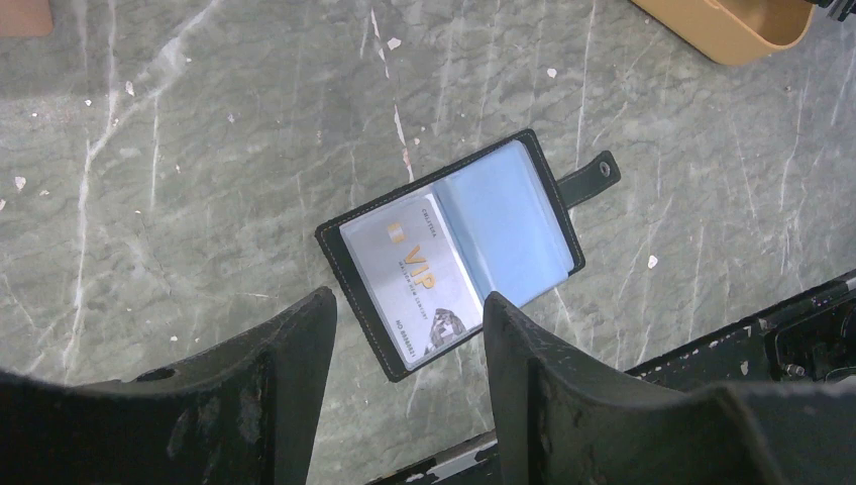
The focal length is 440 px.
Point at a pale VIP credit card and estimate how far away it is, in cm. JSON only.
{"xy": [397, 237], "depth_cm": 25.8}
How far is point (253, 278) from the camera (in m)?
0.240
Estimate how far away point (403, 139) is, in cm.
26.6
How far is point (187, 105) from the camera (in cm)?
22.9
